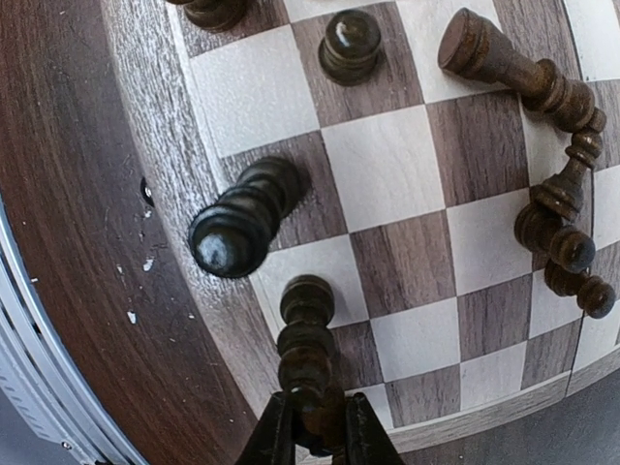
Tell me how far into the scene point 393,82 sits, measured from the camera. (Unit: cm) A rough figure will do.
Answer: 8 centimeters.
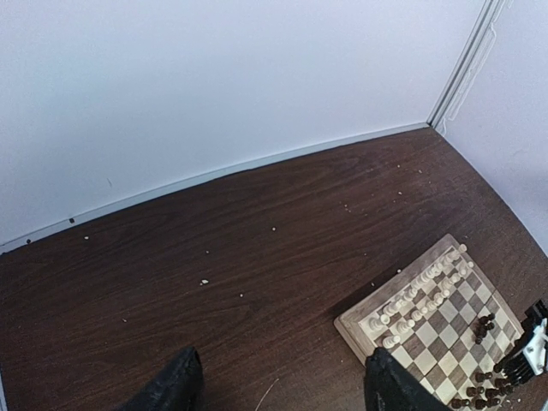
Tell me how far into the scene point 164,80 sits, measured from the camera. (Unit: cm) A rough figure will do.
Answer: 35 centimeters.
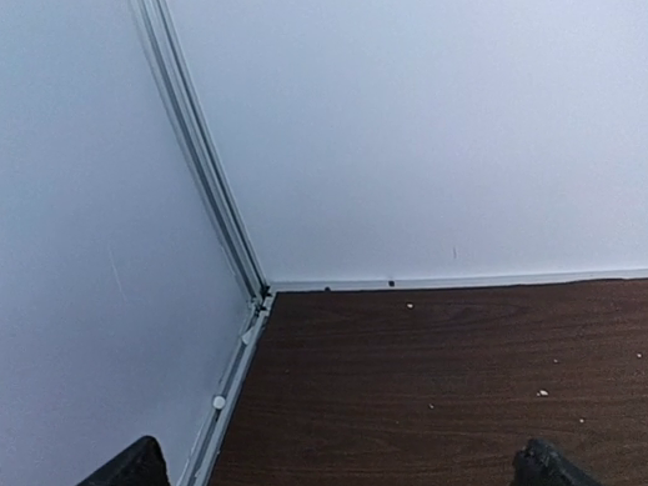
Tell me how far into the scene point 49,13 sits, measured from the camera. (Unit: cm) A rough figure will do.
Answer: 29 centimeters.
